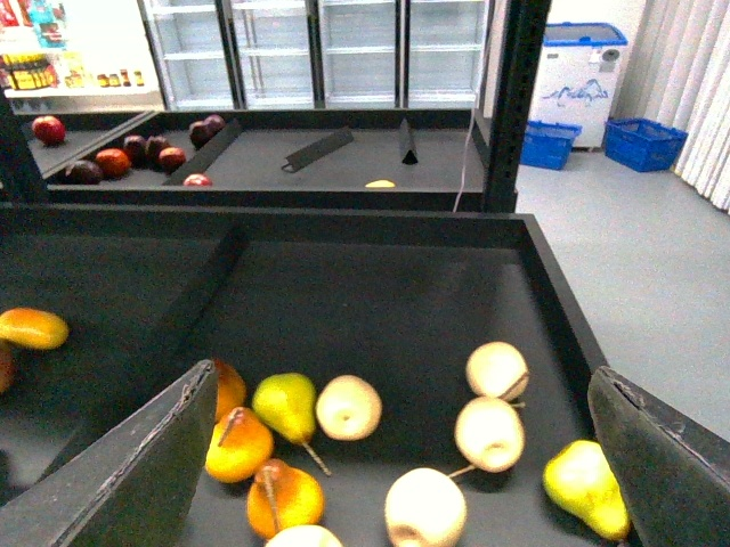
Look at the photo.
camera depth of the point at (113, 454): 7.0 centimetres
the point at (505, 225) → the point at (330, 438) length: 57.8 centimetres
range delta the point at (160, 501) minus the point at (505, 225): -84.3 centimetres
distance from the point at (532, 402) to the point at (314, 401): 28.5 centimetres
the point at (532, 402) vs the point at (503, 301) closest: the point at (532, 402)
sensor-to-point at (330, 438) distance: 55.5 centimetres
